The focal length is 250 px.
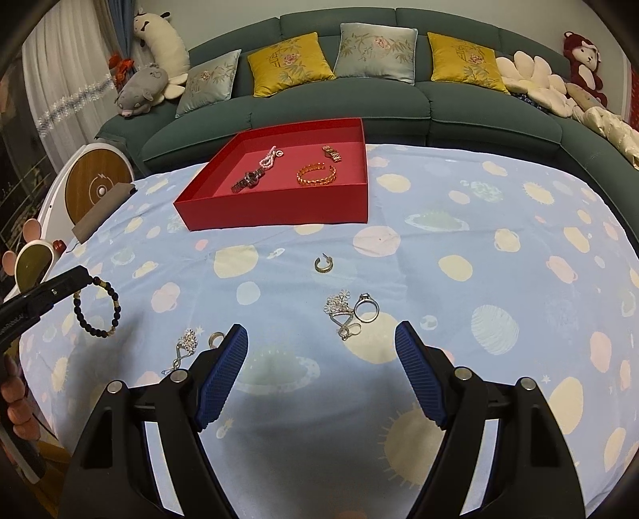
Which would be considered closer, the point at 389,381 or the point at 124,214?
the point at 389,381

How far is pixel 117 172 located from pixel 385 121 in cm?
130.2

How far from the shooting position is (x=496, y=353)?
0.474ft

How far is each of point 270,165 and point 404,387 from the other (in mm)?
371

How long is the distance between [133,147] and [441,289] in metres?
1.512

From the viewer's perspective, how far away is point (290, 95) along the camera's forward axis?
879 millimetres

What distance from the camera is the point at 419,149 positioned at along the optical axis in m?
0.367

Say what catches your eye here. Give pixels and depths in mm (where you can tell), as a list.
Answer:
- silver pendant [186, 345]: 191 mm
- small ring [215, 337]
- bracelet [96, 305]
- hoop earring [322, 263]
- blue patterned cloth [479, 279]: 192 mm

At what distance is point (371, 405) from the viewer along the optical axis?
0.143 metres

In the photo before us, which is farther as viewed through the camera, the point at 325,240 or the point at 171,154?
the point at 171,154

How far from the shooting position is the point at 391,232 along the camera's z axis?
0.814ft

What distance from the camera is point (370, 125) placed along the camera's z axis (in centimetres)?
79.5

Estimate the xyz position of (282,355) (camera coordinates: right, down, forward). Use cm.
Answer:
(-2.8, 7.5, 17.8)

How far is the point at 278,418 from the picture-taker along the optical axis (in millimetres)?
144

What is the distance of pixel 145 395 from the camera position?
2.42 inches

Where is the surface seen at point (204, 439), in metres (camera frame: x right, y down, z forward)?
(-0.086, 0.136, 0.133)

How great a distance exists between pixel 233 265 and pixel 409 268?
176mm

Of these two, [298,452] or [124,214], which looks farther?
[124,214]
